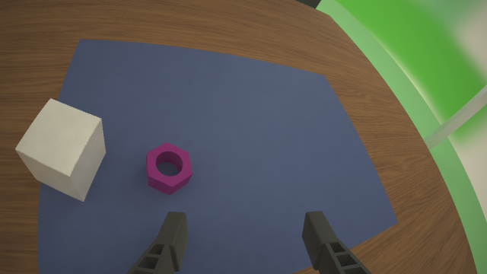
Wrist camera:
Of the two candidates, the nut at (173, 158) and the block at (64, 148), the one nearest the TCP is the nut.
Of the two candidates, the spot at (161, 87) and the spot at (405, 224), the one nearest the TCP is the spot at (161, 87).
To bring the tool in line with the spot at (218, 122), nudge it left.
